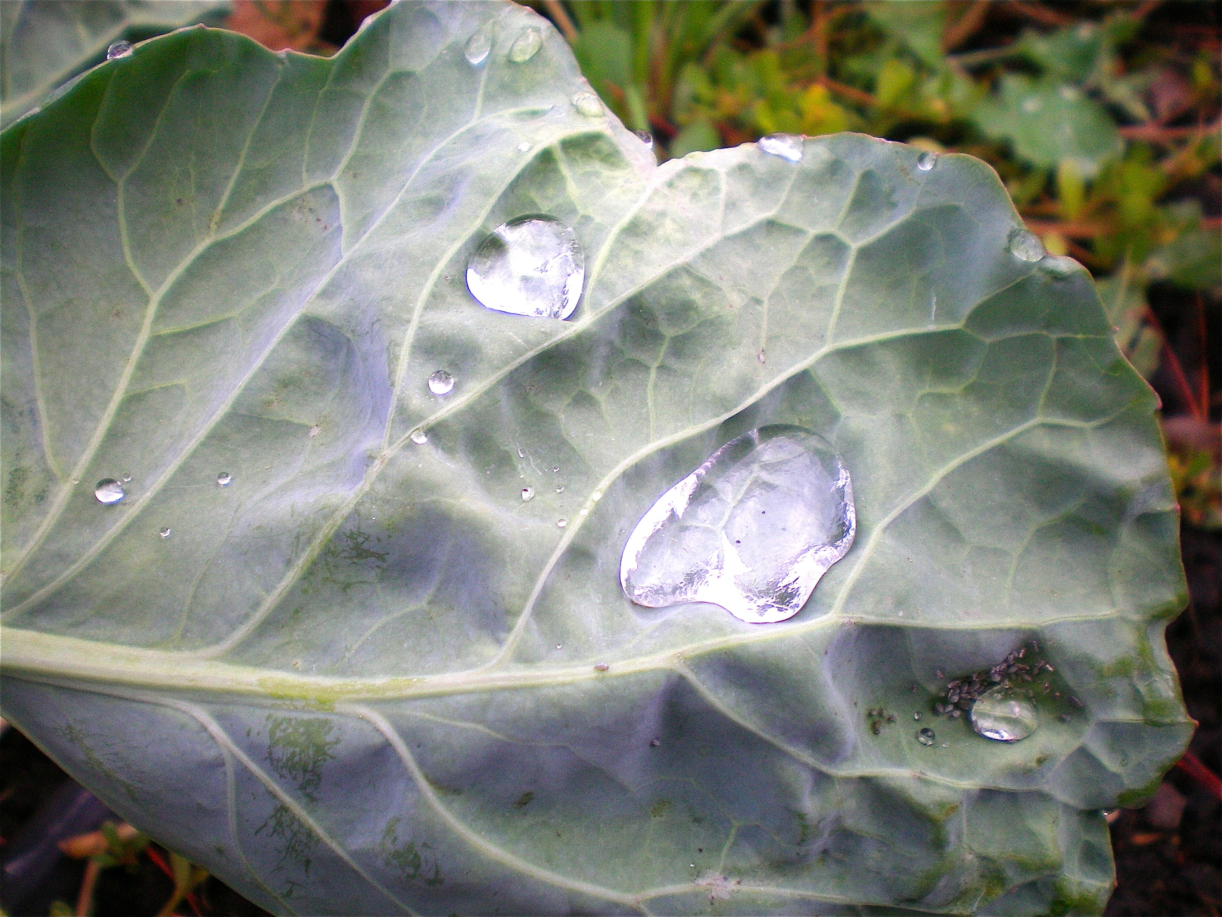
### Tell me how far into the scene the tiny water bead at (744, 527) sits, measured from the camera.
0.094 m

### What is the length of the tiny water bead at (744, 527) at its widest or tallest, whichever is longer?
0.024 m

